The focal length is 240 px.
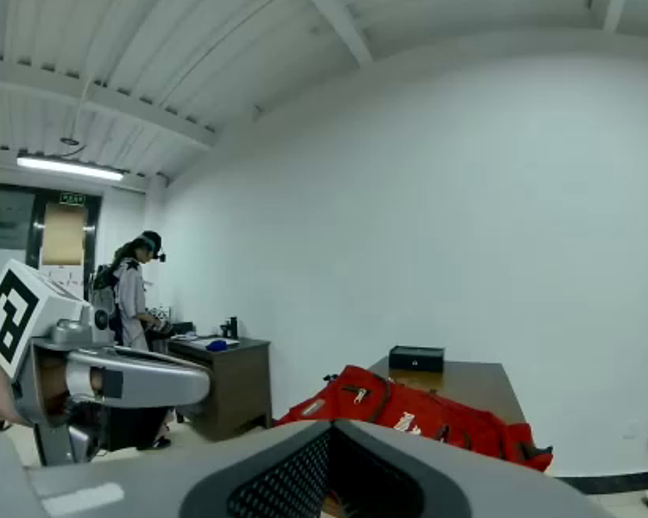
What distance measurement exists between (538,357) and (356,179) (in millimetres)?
1361

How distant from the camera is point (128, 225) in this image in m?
3.136

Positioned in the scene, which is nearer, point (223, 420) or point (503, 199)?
point (503, 199)

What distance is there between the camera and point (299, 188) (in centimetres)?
169.9

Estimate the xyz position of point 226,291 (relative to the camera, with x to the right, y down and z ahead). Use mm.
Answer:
(-866, 268, 2035)

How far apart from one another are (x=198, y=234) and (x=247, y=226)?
846 mm

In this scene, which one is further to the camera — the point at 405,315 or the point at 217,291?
the point at 217,291

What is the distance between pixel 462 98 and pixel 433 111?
0.593ft

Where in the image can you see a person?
(131,281)

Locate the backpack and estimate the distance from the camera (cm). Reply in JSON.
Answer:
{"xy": [422, 417], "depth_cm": 36.8}

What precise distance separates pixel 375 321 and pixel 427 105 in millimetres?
1301

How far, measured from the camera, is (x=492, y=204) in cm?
101.3

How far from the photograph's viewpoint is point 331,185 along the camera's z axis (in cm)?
154.9

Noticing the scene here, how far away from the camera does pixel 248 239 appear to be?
193.9cm

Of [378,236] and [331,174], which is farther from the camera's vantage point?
[331,174]

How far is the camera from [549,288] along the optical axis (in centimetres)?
81.8

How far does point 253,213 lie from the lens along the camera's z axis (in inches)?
76.59

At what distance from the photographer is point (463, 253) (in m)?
1.057

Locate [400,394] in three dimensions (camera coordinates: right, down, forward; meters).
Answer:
(0.162, 0.281, 0.433)
